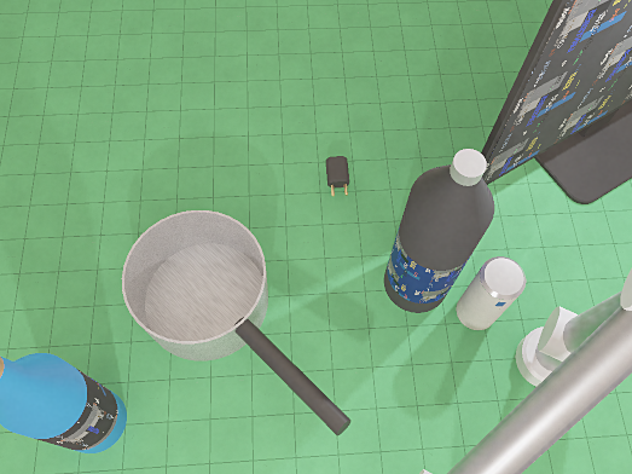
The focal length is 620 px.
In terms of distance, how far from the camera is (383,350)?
80.2 centimetres

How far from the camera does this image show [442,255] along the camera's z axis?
64.4 cm

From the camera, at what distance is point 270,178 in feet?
2.970

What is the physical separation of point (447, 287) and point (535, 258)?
18.4 centimetres

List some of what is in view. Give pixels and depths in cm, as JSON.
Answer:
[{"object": "pot", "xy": [208, 294], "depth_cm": 82.7}, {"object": "bottle", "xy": [46, 399], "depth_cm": 56.5}, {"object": "plug", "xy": [337, 173], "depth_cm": 88.2}, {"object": "monitor", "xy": [608, 68], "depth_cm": 70.1}]

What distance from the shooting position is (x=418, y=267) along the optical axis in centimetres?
69.1

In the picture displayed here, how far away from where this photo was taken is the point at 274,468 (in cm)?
74.2

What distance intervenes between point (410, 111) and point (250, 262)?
34.7cm

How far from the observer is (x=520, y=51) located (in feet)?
3.311

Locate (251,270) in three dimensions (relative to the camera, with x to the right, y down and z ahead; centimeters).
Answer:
(-8.7, 4.5, 84.2)

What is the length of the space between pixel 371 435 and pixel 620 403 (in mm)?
319

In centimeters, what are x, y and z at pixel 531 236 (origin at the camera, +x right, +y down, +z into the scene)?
(30.5, -0.1, 87.1)

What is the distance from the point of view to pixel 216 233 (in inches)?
32.57

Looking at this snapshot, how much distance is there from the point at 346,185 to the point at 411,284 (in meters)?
0.207

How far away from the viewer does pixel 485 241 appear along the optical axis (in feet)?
2.846
